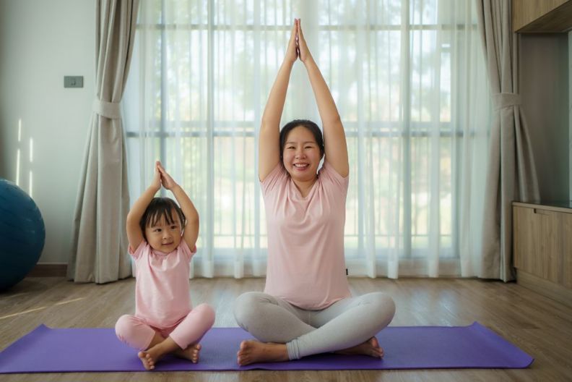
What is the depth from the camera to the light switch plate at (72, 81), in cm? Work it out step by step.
Edges: (63, 81), (83, 81)
Physical size across the view: about 15.2 cm
Size in the image = 83 - 63 = 20 px
Focal length: about 510 px
Depth = focal length * physical size / size in the image = 510 * 15.2 / 20 = 387.6 cm
